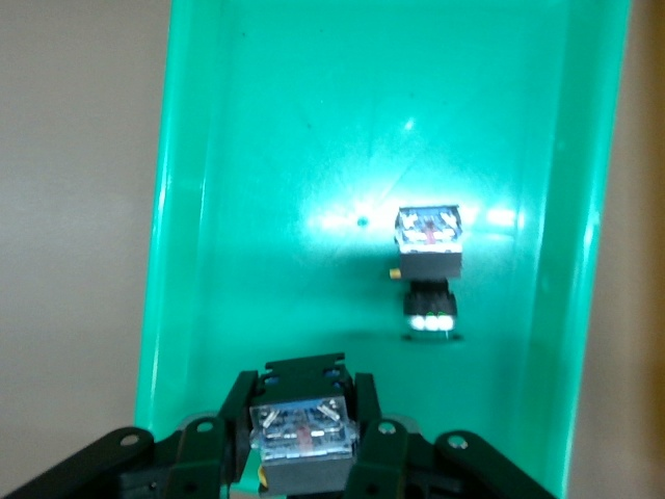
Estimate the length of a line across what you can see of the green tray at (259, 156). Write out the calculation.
Physical span ≈ 24.6 cm
Opposite edges: (154, 198), (595, 247)
Apparent span = sqrt((595 - 154)^2 + (247 - 198)^2) = 444 px
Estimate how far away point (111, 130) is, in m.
0.27
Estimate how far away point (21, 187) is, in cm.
28.3
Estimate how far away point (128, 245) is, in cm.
27.2
